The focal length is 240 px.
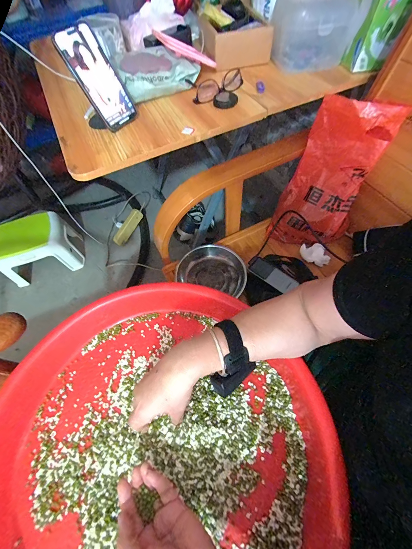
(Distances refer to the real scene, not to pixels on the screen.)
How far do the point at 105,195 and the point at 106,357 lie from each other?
1.154 meters

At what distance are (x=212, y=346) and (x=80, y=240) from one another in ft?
3.653

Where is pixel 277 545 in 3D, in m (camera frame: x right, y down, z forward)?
(0.091, 0.348, 0.308)

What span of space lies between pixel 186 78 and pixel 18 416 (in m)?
0.771

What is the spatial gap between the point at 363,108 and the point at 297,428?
0.604 m

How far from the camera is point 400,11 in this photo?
19.13 inches

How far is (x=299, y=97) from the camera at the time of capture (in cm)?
53.3

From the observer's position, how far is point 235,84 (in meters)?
0.568

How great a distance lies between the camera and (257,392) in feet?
1.334

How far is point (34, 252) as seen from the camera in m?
0.993

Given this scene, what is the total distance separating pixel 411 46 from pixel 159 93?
506 mm

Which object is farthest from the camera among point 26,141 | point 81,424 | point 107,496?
point 26,141

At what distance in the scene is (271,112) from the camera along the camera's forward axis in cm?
51.7

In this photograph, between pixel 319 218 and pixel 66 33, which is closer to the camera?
pixel 66 33

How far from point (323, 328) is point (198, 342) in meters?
0.173

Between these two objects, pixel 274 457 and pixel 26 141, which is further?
pixel 26 141

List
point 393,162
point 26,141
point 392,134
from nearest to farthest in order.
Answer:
point 392,134, point 393,162, point 26,141

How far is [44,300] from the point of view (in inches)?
43.24

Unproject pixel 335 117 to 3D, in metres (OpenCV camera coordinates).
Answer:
(0.279, -0.340, 0.519)

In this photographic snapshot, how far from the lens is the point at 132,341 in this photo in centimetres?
47.9

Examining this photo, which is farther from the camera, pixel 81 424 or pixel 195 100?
pixel 195 100

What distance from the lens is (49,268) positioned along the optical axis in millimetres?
1110

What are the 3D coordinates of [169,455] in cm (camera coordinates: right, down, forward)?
(-5.3, 26.3, 35.1)
